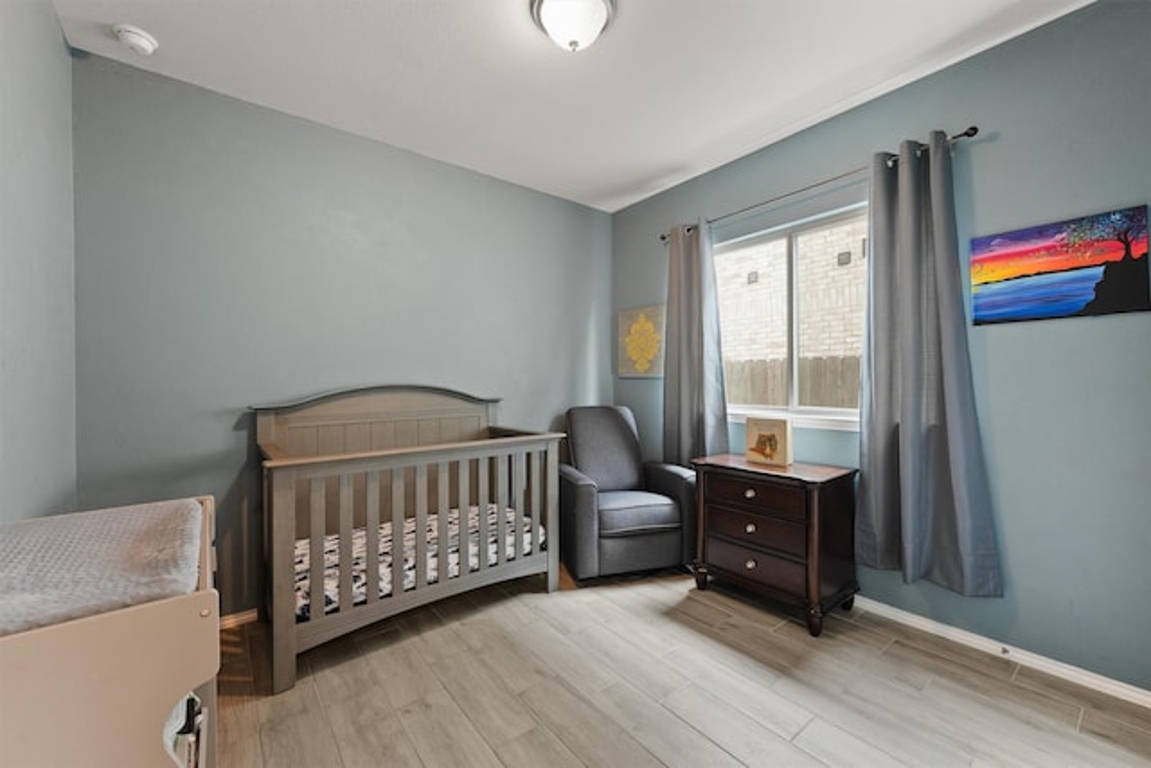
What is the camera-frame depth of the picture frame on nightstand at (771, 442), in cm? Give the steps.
Edges: (769, 417), (769, 465)
Actual size across the view ≈ 24.9 cm
Size in the image = 465 - 417 = 48 px
Focal length ≈ 450 px
Depth = focal length * actual size / size in the image = 450 * 24.9 / 48 = 233.4 cm
